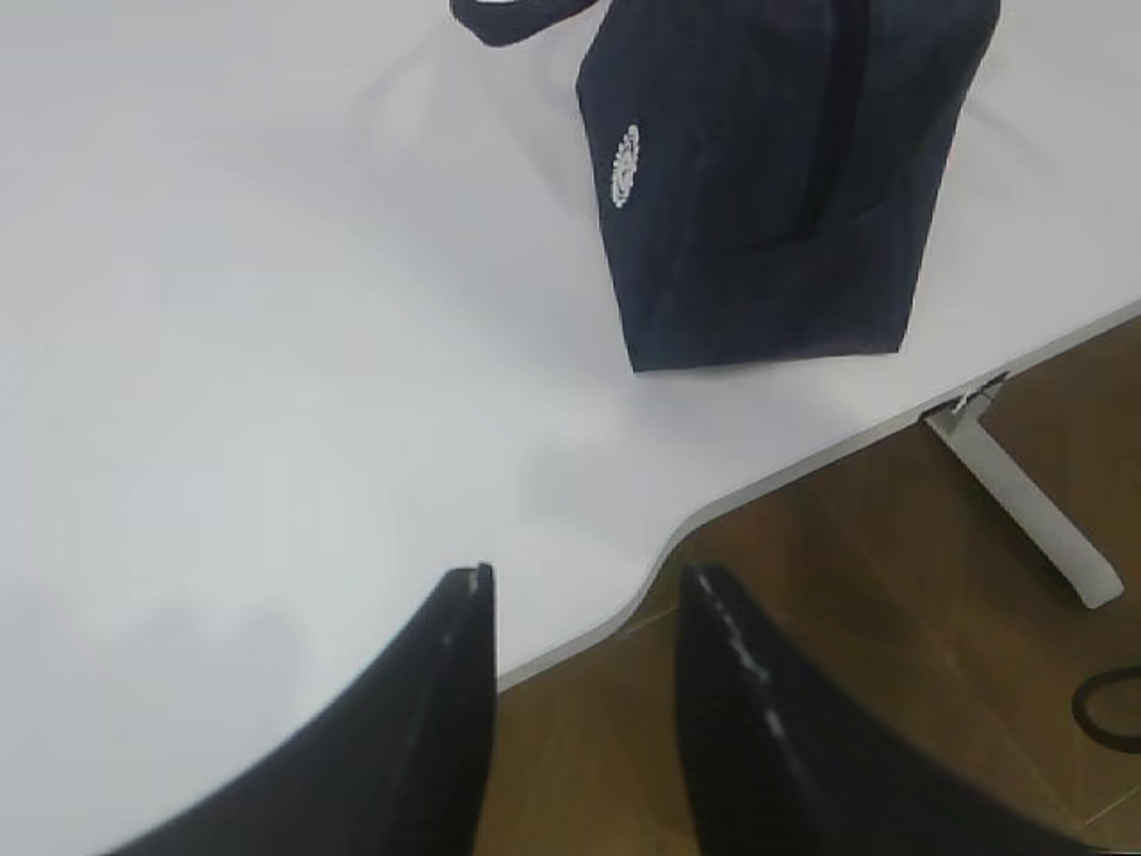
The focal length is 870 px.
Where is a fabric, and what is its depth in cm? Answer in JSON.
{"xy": [771, 134], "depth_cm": 29.7}
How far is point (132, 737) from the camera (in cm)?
32.8
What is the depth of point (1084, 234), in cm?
44.4
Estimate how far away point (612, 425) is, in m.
0.395
